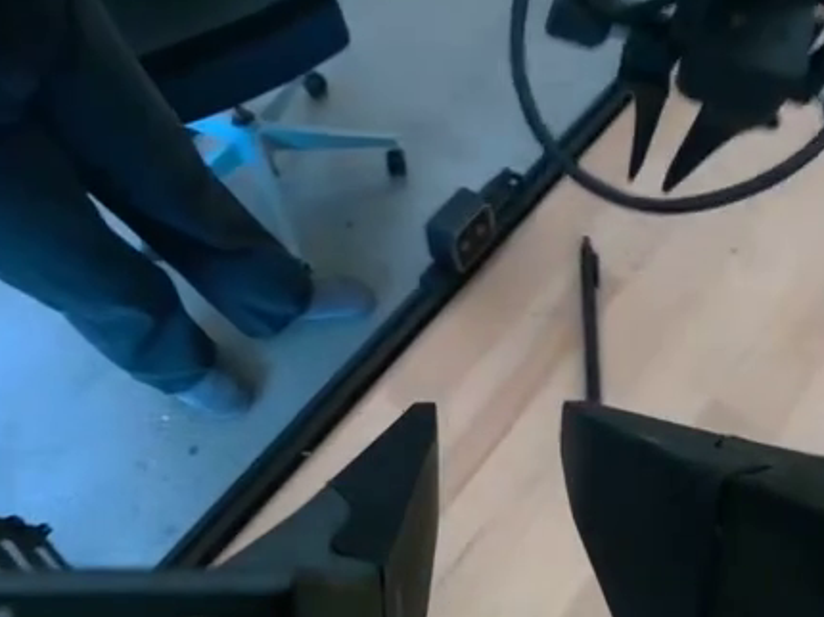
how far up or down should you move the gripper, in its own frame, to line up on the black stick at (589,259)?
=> 6.5 centimetres down.
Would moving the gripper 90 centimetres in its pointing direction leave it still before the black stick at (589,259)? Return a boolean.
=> False
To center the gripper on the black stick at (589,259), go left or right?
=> Right.
